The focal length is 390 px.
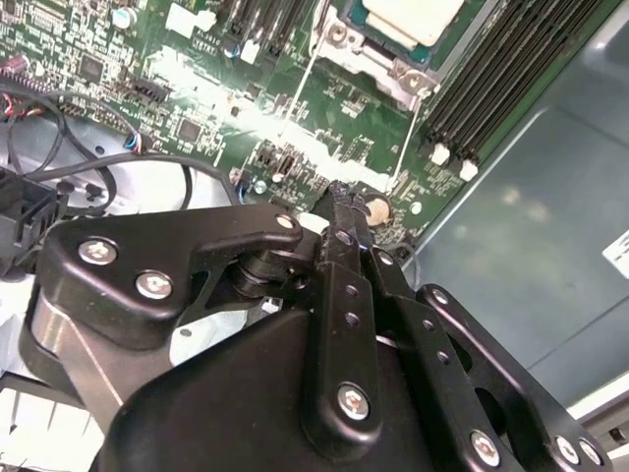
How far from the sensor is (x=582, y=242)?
6.14 inches

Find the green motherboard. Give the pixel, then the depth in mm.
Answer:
(324, 108), 219 mm

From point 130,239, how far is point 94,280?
0.047 feet

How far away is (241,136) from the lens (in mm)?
228

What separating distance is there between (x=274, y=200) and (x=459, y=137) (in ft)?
0.384

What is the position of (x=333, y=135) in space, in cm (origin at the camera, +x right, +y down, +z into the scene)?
(1.2, -5.8, 22.7)

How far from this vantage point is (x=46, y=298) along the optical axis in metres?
0.067

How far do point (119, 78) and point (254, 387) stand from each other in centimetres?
20.5

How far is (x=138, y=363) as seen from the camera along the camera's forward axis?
0.066m

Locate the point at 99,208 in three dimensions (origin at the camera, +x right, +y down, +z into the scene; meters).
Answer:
(-0.136, -0.016, 0.247)

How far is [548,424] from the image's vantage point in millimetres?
85

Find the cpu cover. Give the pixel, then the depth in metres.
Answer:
[367,61], 0.196 metres

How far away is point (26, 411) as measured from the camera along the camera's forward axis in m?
0.472

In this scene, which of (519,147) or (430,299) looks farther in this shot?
(519,147)

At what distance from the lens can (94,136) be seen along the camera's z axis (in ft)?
0.793

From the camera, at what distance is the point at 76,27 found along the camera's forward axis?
196mm

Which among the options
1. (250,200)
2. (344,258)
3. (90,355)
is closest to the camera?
(90,355)

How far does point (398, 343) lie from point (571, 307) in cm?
9.6

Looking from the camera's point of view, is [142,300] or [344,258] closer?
[142,300]
